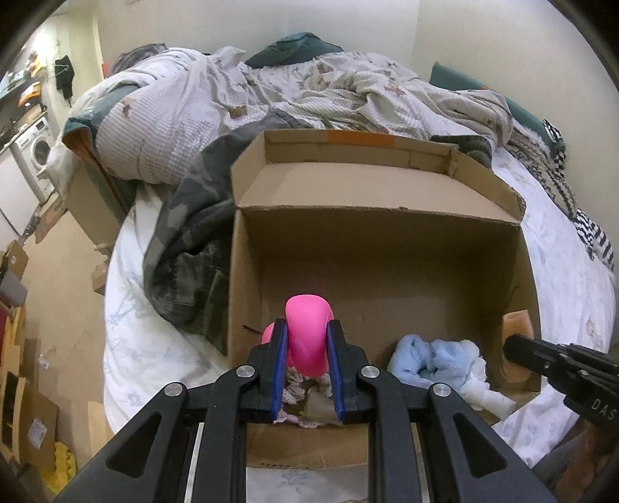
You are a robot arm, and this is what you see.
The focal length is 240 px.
pixel of the open cardboard box	371,240
pixel 363,237 depth from viewpoint	212 mm.
depth reading for the dark camouflage garment	245 mm.
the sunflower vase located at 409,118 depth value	No sunflower vase in this image.
